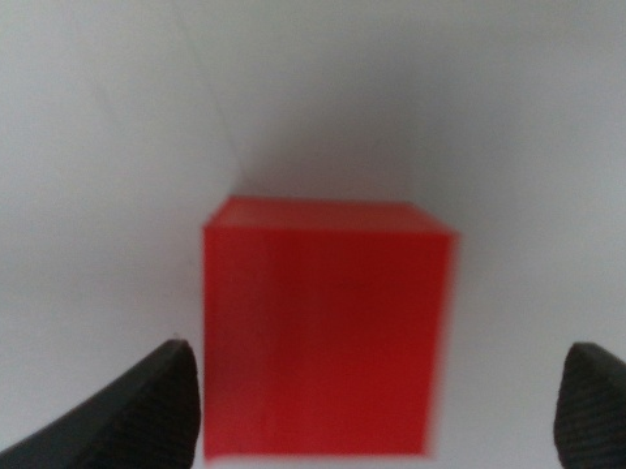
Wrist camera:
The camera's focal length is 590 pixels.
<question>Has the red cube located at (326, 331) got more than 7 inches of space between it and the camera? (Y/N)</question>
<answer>N.</answer>
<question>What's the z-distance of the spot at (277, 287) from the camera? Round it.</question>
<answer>I'd say 13 centimeters.</answer>
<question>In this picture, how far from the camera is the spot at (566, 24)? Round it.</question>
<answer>The depth is 16 centimeters.</answer>
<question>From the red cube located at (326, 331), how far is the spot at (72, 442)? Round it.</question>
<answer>It's about 6 centimeters.</answer>
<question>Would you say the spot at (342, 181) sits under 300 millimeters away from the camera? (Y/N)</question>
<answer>Y.</answer>
